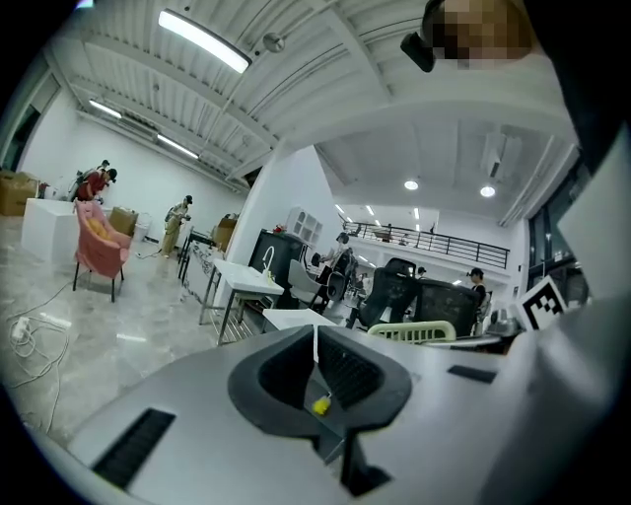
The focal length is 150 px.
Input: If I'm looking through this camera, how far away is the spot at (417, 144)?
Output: 3.872 m.
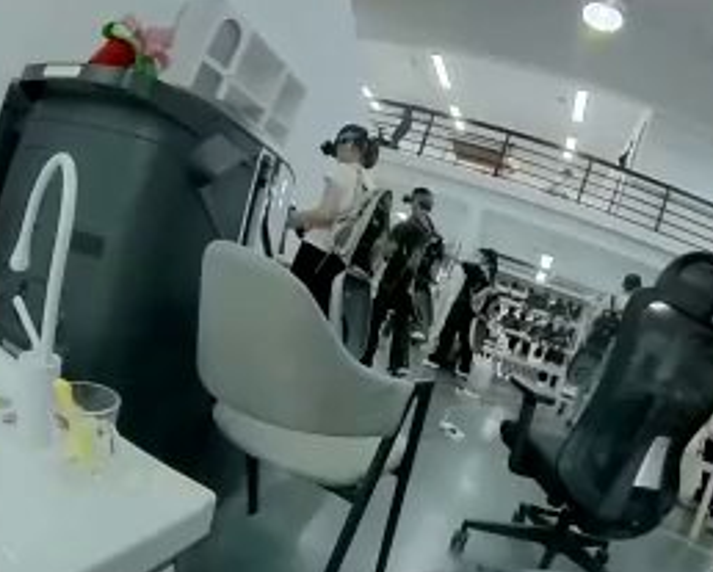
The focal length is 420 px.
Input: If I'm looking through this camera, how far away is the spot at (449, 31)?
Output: 6.221 m.
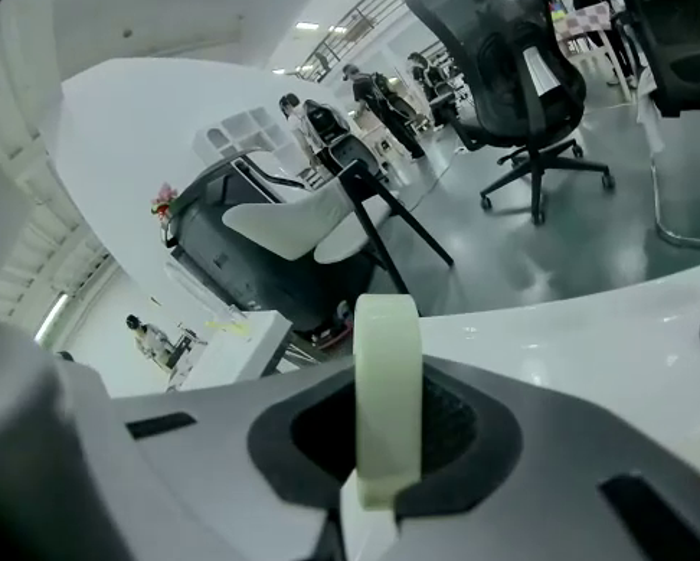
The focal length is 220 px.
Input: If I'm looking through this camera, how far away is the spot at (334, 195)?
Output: 0.608 m.
